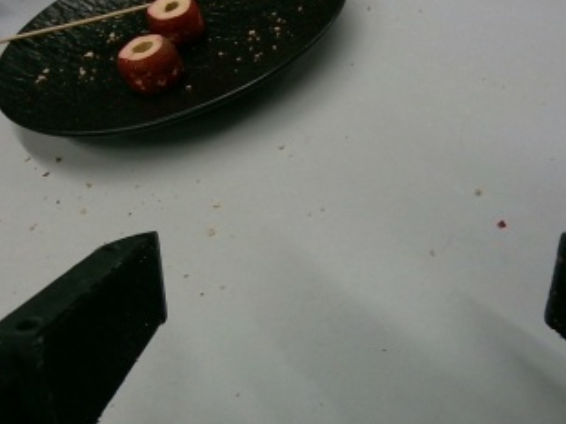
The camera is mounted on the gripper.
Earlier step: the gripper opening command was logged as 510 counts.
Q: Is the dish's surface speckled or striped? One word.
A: Speckled
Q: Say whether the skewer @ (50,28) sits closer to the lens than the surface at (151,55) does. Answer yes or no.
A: No.
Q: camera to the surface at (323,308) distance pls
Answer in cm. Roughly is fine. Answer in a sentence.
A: The camera is 13 cm from the surface at (323,308).
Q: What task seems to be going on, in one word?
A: Skewering
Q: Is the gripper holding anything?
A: No, it's empty.
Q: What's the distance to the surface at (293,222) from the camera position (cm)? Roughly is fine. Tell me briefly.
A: About 15 cm from the camera.
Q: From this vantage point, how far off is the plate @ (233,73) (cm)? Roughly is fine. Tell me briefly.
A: Approximately 20 cm.
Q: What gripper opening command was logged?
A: 510 counts
